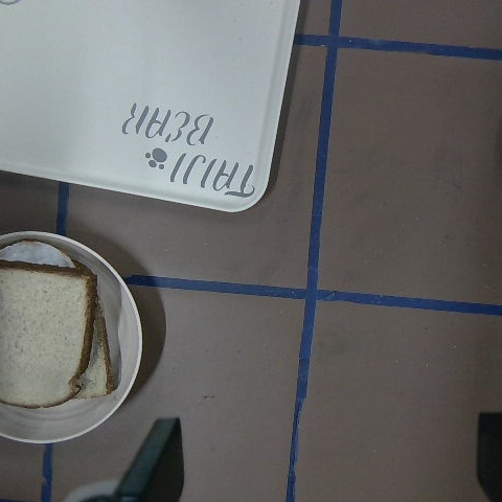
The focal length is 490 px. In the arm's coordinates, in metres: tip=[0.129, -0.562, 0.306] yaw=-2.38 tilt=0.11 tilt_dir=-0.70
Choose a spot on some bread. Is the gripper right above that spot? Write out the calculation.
Bread: pixel (31, 311)
Spot straight below the gripper: (309, 311)
Gap right in the picture ≈ -0.247 m
Gap up in the picture ≈ 0.010 m
Picture right, in the arm's axes = (cos(yaw), sin(yaw)) = (cos(-2.38), sin(-2.38)) = (-0.724, -0.690)
Picture up, in the arm's axes = (-sin(yaw), cos(yaw)) = (0.690, -0.724)
Move = gap right · picture right + gap up · picture up = -0.247 · (-0.724, -0.690) + 0.010 · (0.690, -0.724) = (0.186, 0.163) m
Goal = tip + move = (0.129, -0.562) + (0.186, 0.163) = (0.315, -0.399) m
Distance to move = √(0.186² + 0.163²) = 0.247 m
Lined up (within 0.02 m)? 0.247 ≥ 0.02, so no
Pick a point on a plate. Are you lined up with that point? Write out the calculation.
Plate: pixel (62, 423)
Spot straight below the gripper: (309, 311)
Gap right in the picture ≈ -0.240 m
Gap up in the picture ≈ -0.103 m
Picture right, in the arm's axes = (cos(yaw), sin(yaw)) = (cos(-2.38), sin(-2.38)) = (-0.724, -0.690)
Picture up, in the arm's axes = (-sin(yaw), cos(yaw)) = (0.690, -0.724)
Move = gap right · picture right + gap up · picture up = -0.240 · (-0.724, -0.690) + (-0.103) · (0.690, -0.724) = (0.103, 0.240) m
Goal = tip + move = (0.129, -0.562) + (0.103, 0.240) = (0.232, -0.322) m
Distance to move = √(0.103² + 0.240²) = 0.261 m
Lined up (within 0.02 m)? 0.261 ≥ 0.02, so no
